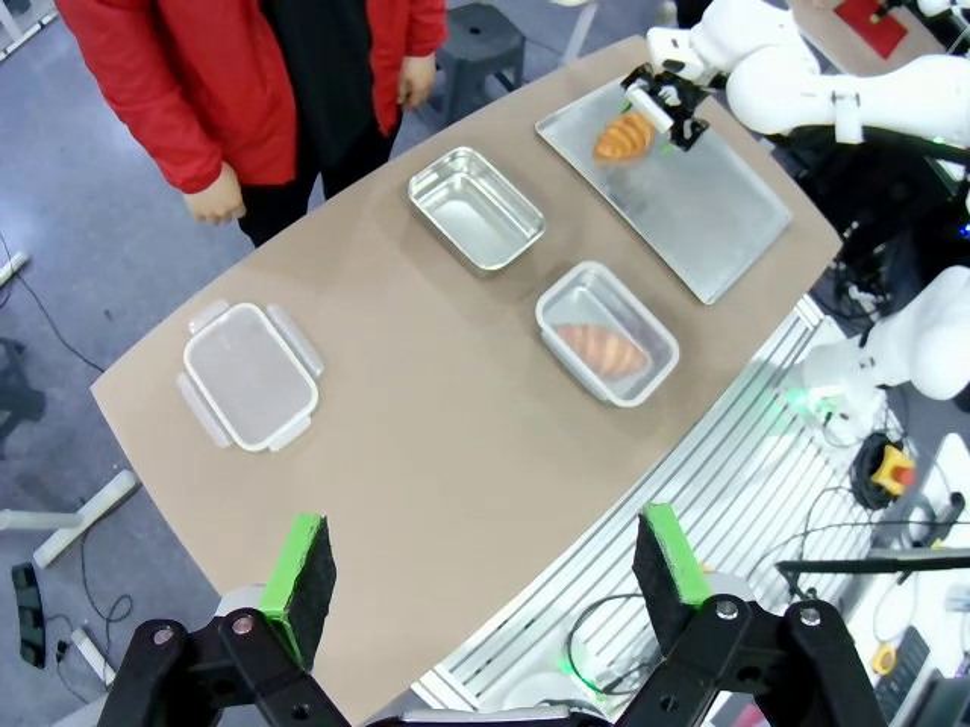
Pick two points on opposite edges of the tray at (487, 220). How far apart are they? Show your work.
True size ≈ 18.5 cm
Edge pixels: (430, 166), (519, 255)
Size in pixels = sqrt((519 - 430)^2 + (255 - 166)^2) = 126 px
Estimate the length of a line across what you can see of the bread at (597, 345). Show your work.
True size ≈ 11.1 cm
Edge pixels: (571, 324), (633, 373)
Size in pixels = sqrt((633 - 571)^2 + (373 - 324)^2) = 79 px
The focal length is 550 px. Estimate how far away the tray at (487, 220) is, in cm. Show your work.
Depth = focal length * true size / size in pixels = 550 * 18.5 / 126 = 80.8 cm
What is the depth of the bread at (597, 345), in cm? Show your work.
Depth = focal length * true size / size in pixels = 550 * 11.1 / 79 = 77.3 cm
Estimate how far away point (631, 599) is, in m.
0.82
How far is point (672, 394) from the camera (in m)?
0.77
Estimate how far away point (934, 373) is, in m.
0.61
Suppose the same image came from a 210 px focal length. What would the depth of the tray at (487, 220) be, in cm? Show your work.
Depth = focal length * true size / size in pixels = 210 * 18.5 / 126 = 30.8 cm
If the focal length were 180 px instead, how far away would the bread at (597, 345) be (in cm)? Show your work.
Depth = focal length * true size / size in pixels = 180 * 11.1 / 79 = 25.3 cm
